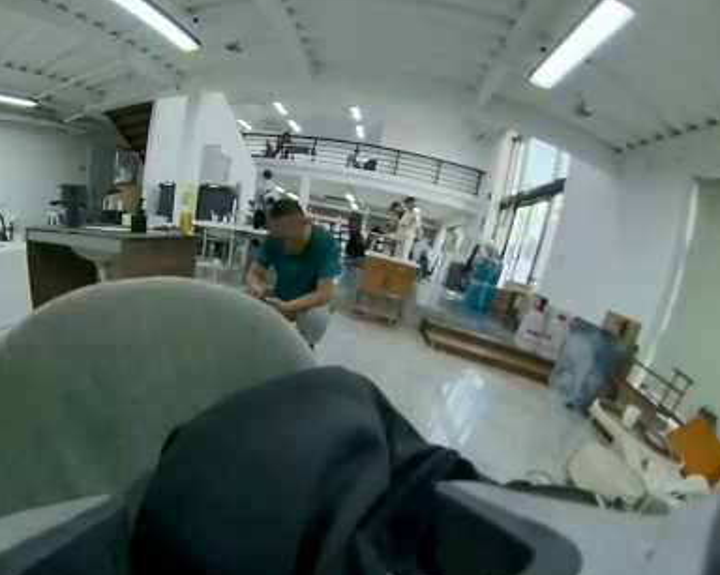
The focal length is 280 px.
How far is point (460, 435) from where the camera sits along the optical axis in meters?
1.51

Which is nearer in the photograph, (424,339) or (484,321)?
(424,339)

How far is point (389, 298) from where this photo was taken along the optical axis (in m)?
3.38

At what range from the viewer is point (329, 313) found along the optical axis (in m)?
1.68

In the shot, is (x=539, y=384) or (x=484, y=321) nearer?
(x=539, y=384)

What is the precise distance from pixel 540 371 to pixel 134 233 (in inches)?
145.67

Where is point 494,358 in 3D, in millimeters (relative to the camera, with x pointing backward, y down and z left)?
(-2931, 689, -1432)

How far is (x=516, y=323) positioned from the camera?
432.1 centimetres

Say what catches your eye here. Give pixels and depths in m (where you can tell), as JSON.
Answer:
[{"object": "bag", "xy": [304, 497]}, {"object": "person", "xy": [297, 266], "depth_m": 1.629}]

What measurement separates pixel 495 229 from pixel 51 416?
8447mm

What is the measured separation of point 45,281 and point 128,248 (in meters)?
0.77

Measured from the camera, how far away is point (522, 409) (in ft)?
6.83

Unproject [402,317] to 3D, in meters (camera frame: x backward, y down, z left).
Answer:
(-3.673, 0.371, -0.538)

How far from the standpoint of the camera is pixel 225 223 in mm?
3396

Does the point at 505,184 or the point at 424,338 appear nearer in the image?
the point at 424,338

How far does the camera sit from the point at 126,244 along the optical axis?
2.659 ft

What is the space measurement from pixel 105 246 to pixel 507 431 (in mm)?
2380

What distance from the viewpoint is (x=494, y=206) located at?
747.9 cm
